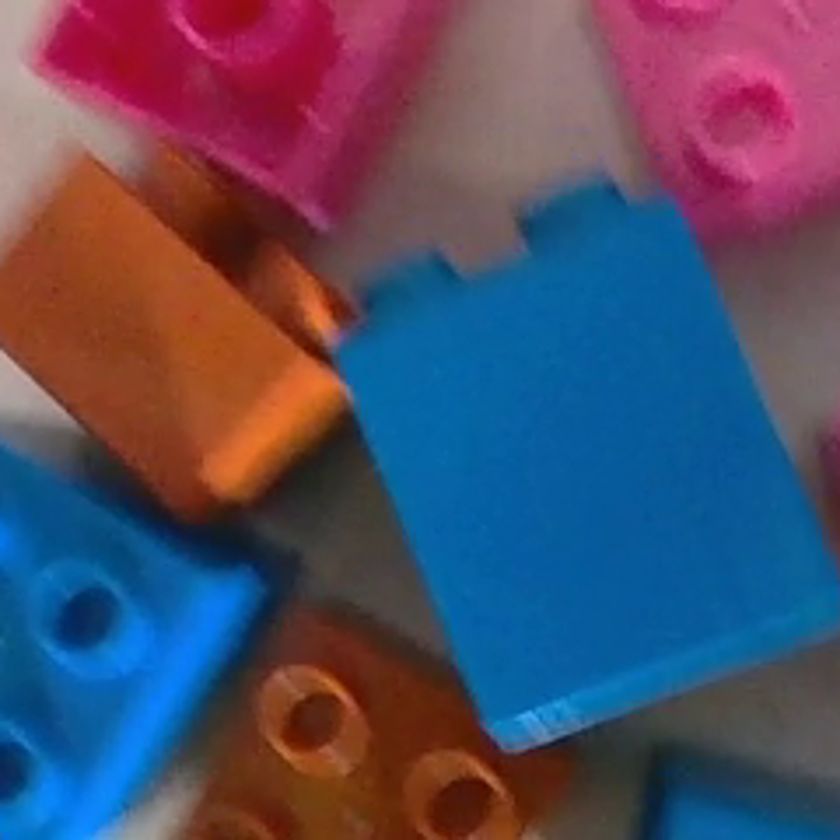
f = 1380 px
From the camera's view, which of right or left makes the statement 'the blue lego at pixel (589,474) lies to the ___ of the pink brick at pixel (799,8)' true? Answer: left
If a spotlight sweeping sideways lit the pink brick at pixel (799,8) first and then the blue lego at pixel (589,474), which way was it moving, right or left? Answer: left
